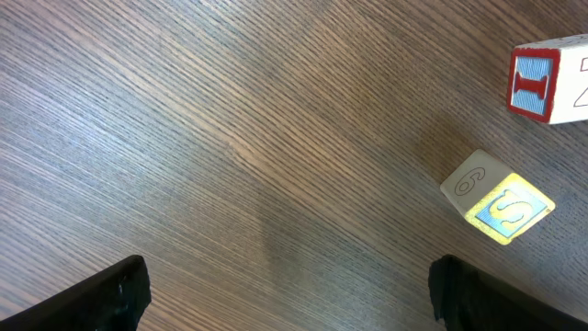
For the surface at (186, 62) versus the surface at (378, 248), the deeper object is the surface at (378, 248).
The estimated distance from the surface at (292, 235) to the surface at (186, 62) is 0.12 m.
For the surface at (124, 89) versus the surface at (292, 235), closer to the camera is the surface at (124, 89).
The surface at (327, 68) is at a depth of 0.15 m.
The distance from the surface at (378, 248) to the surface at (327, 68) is 0.11 m.
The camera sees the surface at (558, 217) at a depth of 0.17 m.
